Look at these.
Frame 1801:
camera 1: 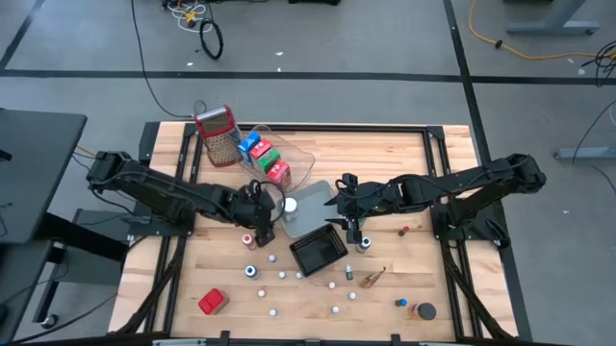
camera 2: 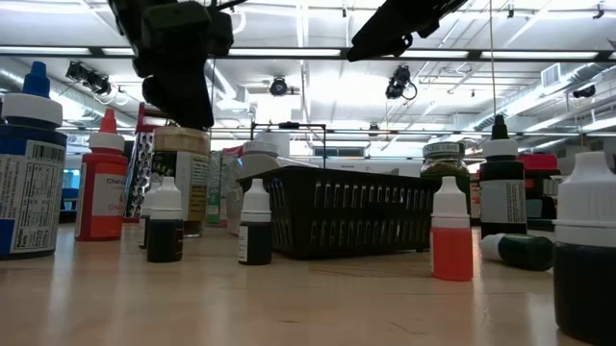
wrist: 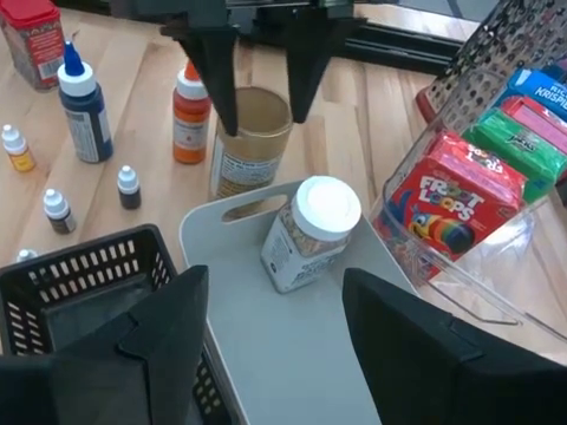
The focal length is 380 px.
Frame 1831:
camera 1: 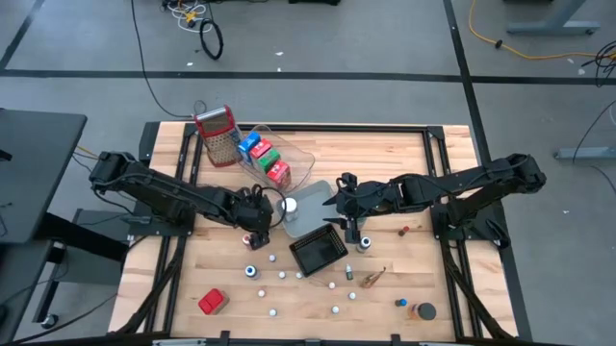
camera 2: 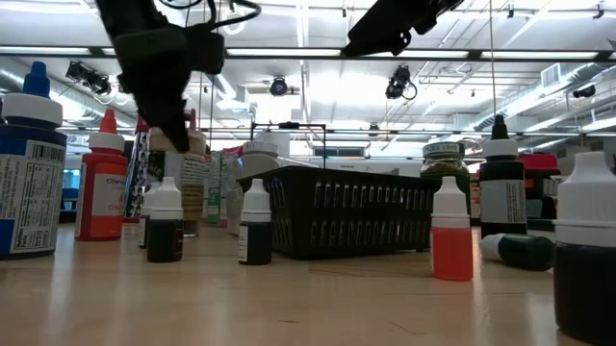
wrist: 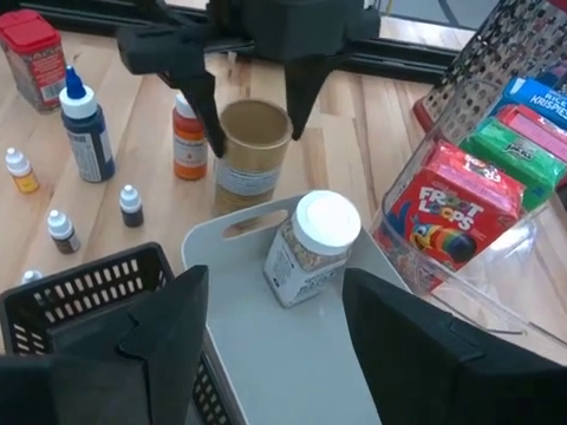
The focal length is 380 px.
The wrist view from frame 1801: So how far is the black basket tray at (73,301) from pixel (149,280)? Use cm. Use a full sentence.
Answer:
The black basket tray at (73,301) and pixel (149,280) sit about 5.9 cm from each other.
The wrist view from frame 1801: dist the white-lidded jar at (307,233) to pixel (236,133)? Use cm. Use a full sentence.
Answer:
The white-lidded jar at (307,233) and pixel (236,133) sit about 8.2 cm from each other.
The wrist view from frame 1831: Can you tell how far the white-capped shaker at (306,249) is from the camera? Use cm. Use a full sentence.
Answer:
Measured from the camera, the white-capped shaker at (306,249) is 26.4 cm away.
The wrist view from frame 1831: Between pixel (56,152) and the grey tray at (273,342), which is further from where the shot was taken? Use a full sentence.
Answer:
Between pixel (56,152) and the grey tray at (273,342), the one that lies farther from the camera is pixel (56,152).
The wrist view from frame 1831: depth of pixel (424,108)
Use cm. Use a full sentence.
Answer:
Pixel (424,108) sits 52.8 cm from the camera.
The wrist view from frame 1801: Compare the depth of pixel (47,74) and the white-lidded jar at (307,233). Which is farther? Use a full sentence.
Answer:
Given pixel (47,74) and the white-lidded jar at (307,233), the farther one from the lens is pixel (47,74).
